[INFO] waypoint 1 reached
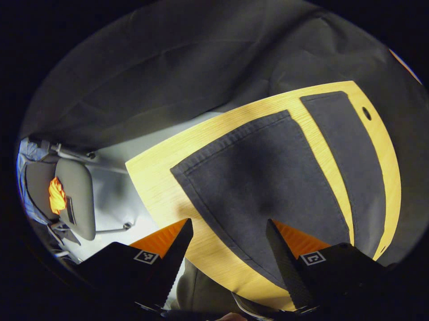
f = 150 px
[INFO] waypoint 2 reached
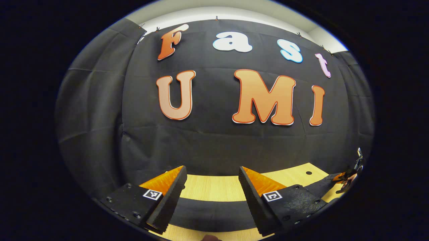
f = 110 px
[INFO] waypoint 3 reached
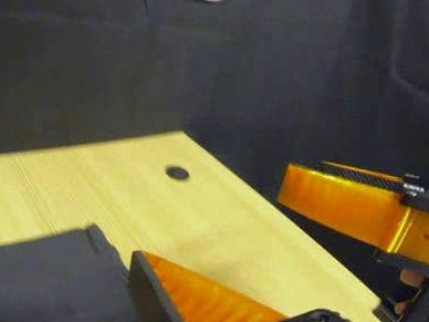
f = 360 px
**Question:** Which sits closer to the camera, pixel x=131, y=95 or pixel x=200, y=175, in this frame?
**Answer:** Pixel x=131, y=95.

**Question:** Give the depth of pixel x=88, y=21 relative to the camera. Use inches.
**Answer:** 19.8 inches.

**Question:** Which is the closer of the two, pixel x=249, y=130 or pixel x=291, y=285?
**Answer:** Pixel x=291, y=285.

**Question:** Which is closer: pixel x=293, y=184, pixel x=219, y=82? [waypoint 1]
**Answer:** Pixel x=293, y=184.

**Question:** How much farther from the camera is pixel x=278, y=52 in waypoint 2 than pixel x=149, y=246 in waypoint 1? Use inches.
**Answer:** 13.3 inches.

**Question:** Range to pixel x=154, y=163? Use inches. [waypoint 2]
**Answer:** 25.0 inches.

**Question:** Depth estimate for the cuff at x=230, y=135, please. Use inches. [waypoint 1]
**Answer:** 8.0 inches.

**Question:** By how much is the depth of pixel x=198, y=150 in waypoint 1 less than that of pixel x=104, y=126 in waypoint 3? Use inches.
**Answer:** 19.0 inches.

